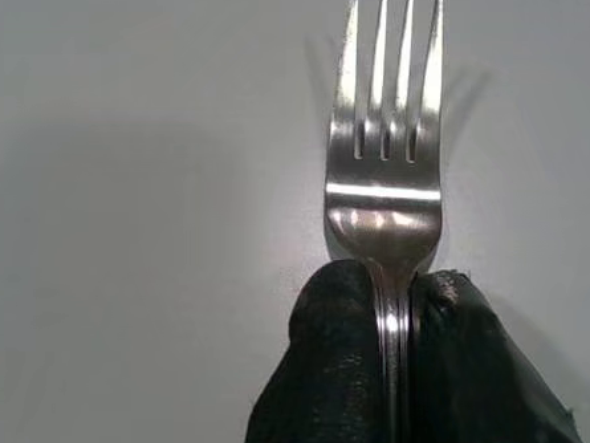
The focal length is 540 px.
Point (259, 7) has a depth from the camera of 13.4 centimetres.
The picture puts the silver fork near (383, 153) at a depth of 12.0 centimetres.
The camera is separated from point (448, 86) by 11.7 centimetres.
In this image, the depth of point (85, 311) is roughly 11.1 centimetres.
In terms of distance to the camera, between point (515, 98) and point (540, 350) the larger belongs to point (515, 98).
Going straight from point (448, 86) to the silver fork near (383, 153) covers 2.0 centimetres.
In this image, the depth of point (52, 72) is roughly 13.5 centimetres.
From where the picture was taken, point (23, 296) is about 11.5 centimetres away.
